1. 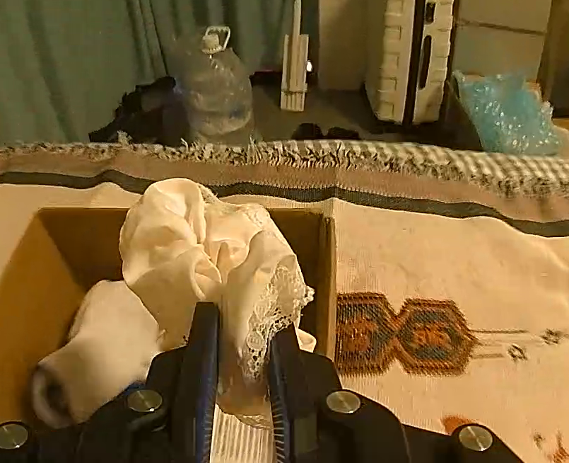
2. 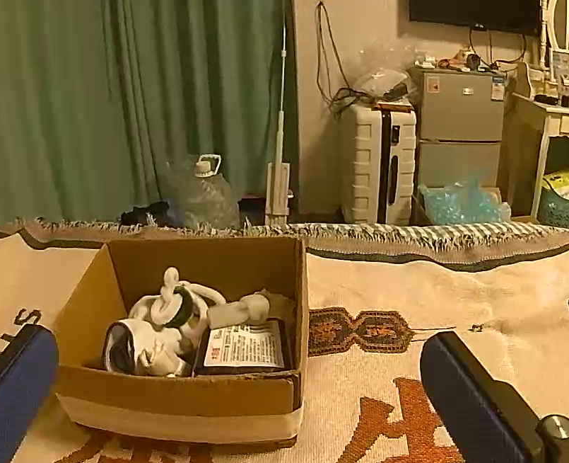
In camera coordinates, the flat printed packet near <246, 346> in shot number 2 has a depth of 14.9 inches.
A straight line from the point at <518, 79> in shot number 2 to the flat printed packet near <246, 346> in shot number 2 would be 83.3 inches long.
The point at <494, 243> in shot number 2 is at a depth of 24.6 inches.
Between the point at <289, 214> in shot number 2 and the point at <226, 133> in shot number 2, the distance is 21.2 inches.
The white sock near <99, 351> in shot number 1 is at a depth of 10.2 inches.
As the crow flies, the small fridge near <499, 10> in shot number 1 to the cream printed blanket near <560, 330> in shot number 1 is 57.1 inches.
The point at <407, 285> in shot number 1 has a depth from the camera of 14.6 inches.
